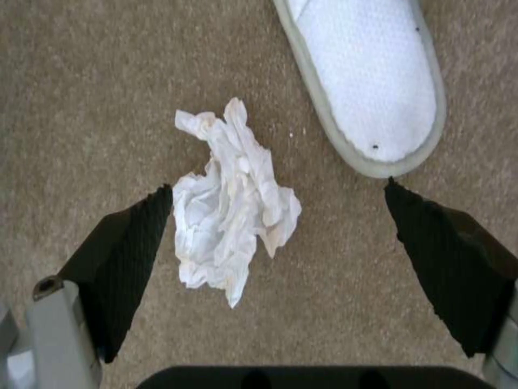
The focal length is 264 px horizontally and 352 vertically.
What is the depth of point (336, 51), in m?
0.17
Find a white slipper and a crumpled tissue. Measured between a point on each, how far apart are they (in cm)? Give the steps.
White slipper: at (372, 81), depth ~ 17.6 cm
Crumpled tissue: at (232, 202), depth ~ 17.6 cm
Gap across the image ~ 11.2 cm
Depth gap = 17.6 - 17.6 = 0.0 cm
Straight-line distance = sqrt(gap across the image**2 + depth gap**2) = sqrt(11.2**2 + 0.0**2) = 11.2 cm
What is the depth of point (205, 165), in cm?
19.3
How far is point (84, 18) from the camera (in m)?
0.19
